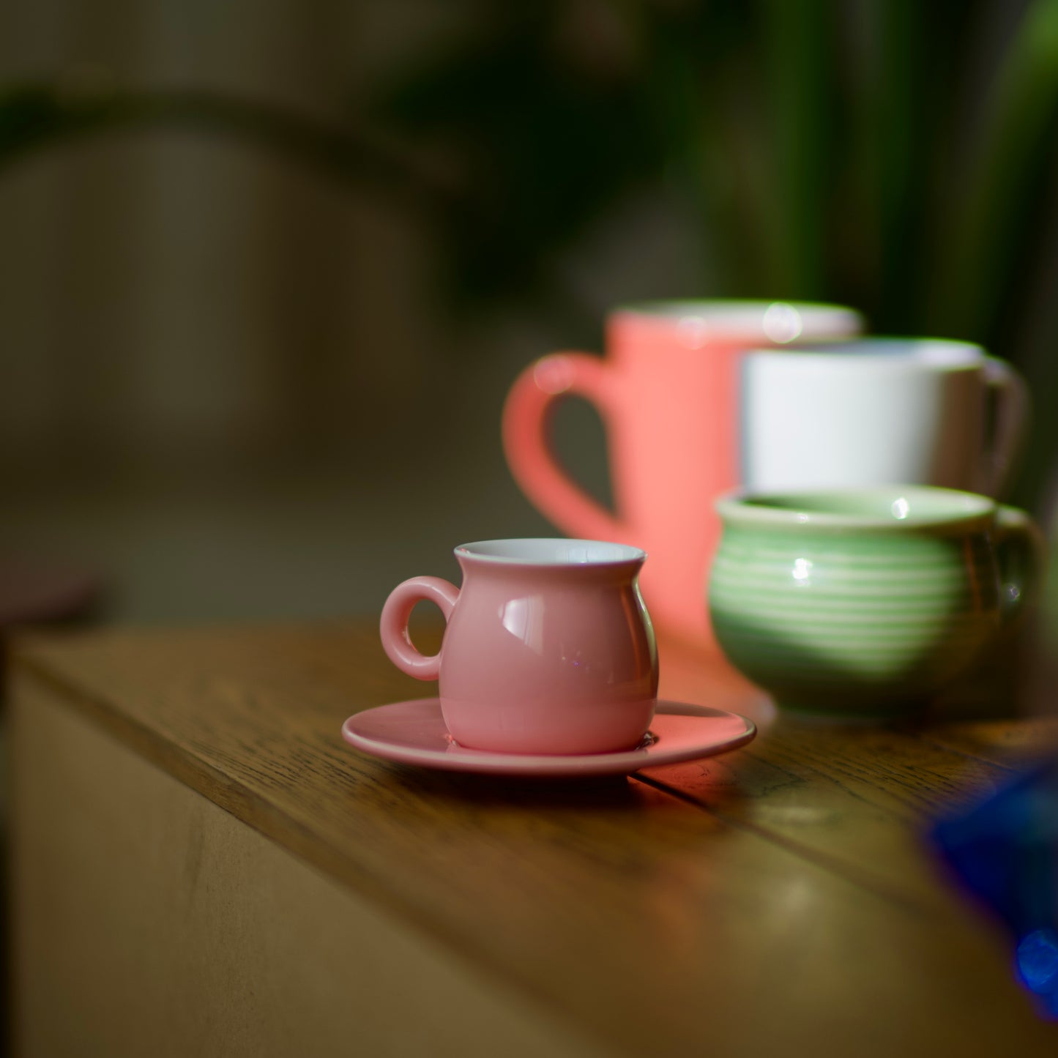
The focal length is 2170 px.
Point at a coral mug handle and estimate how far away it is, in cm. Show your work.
Location: (537, 439)
Endpoints: (548, 356), (572, 534)
Size in the image = √((572 - 548)² + (534 - 356)²) = 180 px
Actual size ≈ 7.5 cm
Distance = focal length × actual size / size in the image = 2170 × 7.5 / 180 = 90.4 cm
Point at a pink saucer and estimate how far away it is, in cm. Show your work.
Location: (444, 753)
Endpoints: (345, 739), (748, 739)
Size in the image = 748 - 345 = 403 px
Actual size ≈ 12.5 cm
Distance = focal length × actual size / size in the image = 2170 × 12.5 / 403 = 67.3 cm
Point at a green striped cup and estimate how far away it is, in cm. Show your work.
Location: (865, 591)
Endpoints: (712, 613), (1039, 565)
Size in the image = √((1039 - 712)² + (613 - 565)²) = 331 px
Actual size ≈ 11.2 cm
Distance = focal length × actual size / size in the image = 2170 × 11.2 / 331 = 73.4 cm
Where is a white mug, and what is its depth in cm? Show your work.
Location: (880, 416)
Endpoints: (743, 416), (1026, 416)
Size in the image = 1026 - 743 = 283 px
Actual size ≈ 10.6 cm
Distance = focal length × actual size / size in the image = 2170 × 10.6 / 283 = 81.3 cm
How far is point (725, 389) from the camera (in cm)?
84.3
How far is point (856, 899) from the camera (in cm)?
59.1
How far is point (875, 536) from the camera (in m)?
0.723
